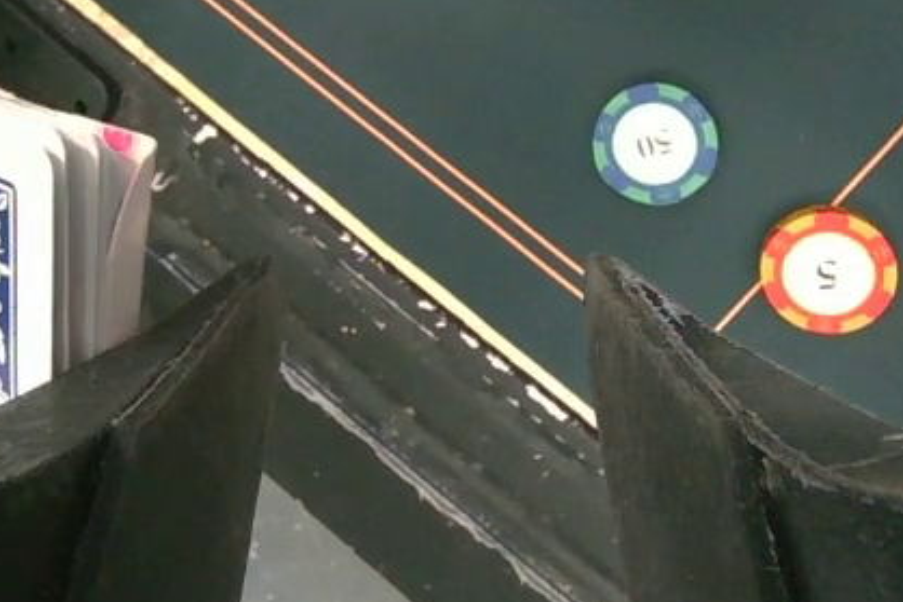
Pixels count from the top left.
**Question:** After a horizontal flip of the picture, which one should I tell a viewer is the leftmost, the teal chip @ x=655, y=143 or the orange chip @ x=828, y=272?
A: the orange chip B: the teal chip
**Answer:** A

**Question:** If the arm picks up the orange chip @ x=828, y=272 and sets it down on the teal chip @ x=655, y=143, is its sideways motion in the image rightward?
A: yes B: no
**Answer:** B

